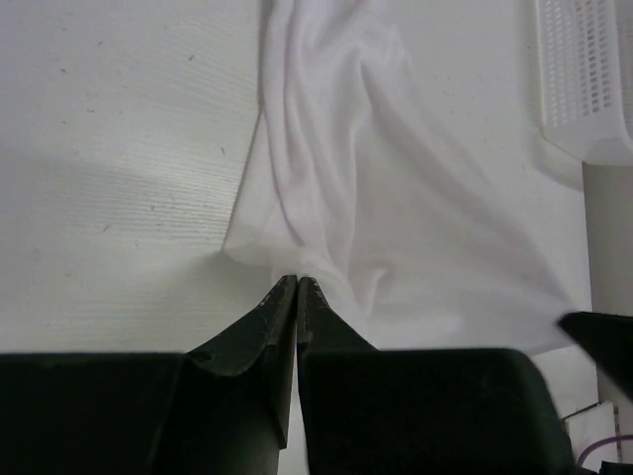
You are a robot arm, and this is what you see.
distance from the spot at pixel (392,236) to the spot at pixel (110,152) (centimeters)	23.5
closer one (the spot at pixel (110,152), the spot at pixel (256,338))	spot at pixel (256,338)
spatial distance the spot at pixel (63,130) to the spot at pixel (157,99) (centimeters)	5.8
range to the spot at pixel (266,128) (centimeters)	28.8
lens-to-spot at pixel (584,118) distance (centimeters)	53.0
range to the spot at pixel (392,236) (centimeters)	35.2
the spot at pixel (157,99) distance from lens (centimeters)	24.3
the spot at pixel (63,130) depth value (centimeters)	21.1
